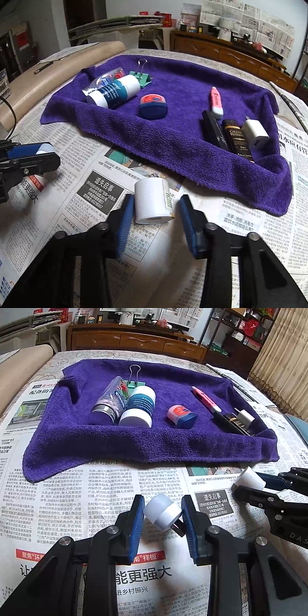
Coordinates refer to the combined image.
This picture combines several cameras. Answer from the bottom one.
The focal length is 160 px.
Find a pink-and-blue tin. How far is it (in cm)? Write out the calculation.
Pixel: (182, 416)
Edge pixels: (168, 409), (193, 425)
Size in the image = sqrt((193 - 168)^2 + (425 - 409)^2) = 30 px
Actual size ≈ 4.1 cm
Depth = focal length * actual size / size in the image = 160 * 4.1 / 30 = 21.9 cm
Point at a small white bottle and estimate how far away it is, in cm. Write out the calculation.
Pixel: (162, 512)
Edge pixels: (151, 499), (173, 523)
Size in the image = sqrt((173 - 151)^2 + (523 - 499)^2) = 33 px
Actual size ≈ 2.3 cm
Depth = focal length * actual size / size in the image = 160 * 2.3 / 33 = 11.2 cm
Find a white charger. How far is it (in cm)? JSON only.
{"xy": [244, 417], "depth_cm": 25.2}
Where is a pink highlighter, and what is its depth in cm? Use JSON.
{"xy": [205, 399], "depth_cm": 27.3}
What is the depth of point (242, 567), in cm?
11.0
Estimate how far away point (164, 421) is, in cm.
21.4
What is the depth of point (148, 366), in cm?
27.7
